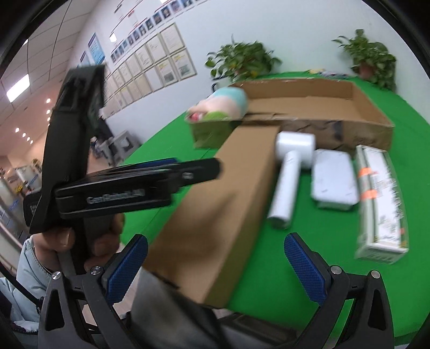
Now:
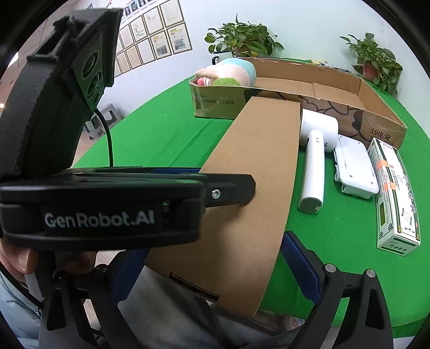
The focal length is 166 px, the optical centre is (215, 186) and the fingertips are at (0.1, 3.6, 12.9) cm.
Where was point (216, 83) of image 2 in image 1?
[207, 117]
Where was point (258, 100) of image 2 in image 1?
[240, 129]
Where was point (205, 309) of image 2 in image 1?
[212, 319]
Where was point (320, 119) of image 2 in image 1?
[296, 139]
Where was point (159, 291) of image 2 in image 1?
[168, 300]
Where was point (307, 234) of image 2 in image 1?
[276, 249]
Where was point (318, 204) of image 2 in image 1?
[283, 223]
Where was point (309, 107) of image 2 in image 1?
[289, 127]
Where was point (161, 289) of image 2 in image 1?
[170, 298]
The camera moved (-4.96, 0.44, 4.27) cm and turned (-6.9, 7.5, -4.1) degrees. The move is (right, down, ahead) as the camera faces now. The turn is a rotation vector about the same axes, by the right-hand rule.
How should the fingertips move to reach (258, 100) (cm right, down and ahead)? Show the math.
In image 1: (240, 129)
Lens distortion: too large to triangulate
Estimated depth: about 22.0 cm
Right of the camera: about 6.5 cm
Down from the camera: about -13.1 cm
Offset = (right, down, depth) - fingertips = (6.5, -13.1, 22.0) - (0.1, 3.6, 12.9) = (6.4, -16.7, 9.1) cm
Between the fingers? no
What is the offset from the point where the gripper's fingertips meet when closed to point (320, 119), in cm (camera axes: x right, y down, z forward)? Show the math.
In image 1: (296, 139)
Lens distortion: too large to triangulate
Estimated depth: about 18.3 cm
Right of the camera: about 14.7 cm
Down from the camera: about -9.3 cm
Offset = (right, down, depth) - fingertips = (14.7, -9.3, 18.3) - (0.1, 3.6, 12.9) = (14.6, -12.9, 5.4) cm
Between the fingers? no
